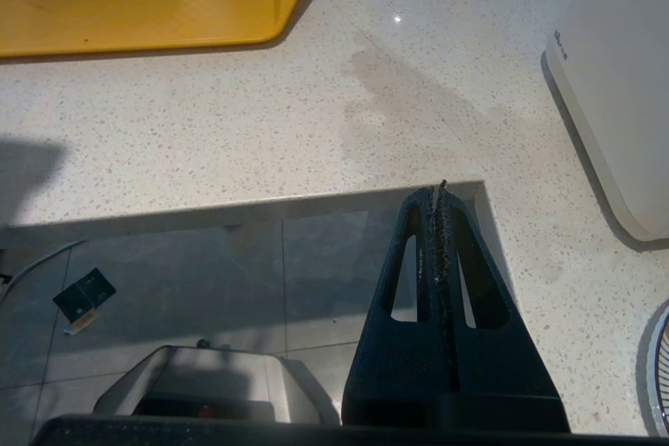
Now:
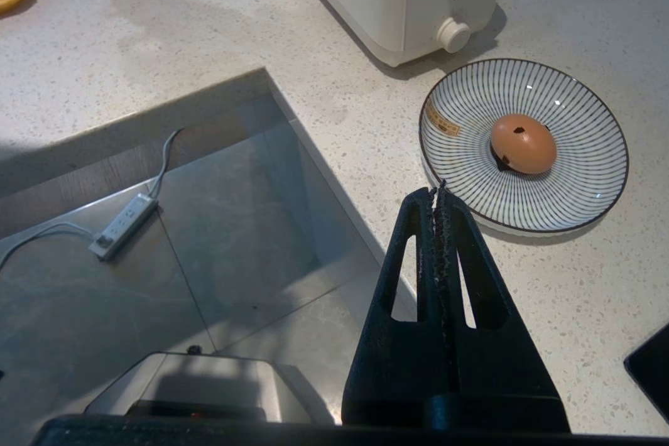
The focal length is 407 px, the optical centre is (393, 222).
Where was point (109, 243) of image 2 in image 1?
hidden
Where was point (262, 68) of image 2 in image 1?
[480, 182]
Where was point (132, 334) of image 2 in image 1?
[222, 300]
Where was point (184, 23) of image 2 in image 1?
[414, 102]
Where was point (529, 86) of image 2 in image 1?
out of view
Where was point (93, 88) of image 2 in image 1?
[309, 152]
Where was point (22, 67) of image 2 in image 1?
[254, 107]
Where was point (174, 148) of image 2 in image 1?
hidden
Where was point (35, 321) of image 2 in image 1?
[152, 254]
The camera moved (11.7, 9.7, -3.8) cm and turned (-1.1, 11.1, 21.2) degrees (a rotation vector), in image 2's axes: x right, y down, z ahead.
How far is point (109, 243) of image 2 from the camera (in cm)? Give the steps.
Same point in image 1: hidden, so can't triangulate
Depth ≈ 111.4 cm
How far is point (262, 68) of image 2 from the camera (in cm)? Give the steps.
Same point in image 1: (480, 182)
Lens distortion: small
Without the rotation = (480, 182) rotated by (1.1, -11.1, -21.2) degrees = (380, 161)
Shift in x = 380 - 262 = 118 px
Pixels from centre = 380 - 393 = -13 px
Depth = (focal length * move right - pixels from centre * move ahead) / shift = (407 * 11.7 - (-13) * (-3.8)) / 118 = (4761.9 - 49.4) / 118 = 4712.5 / 118 = 39.9 cm
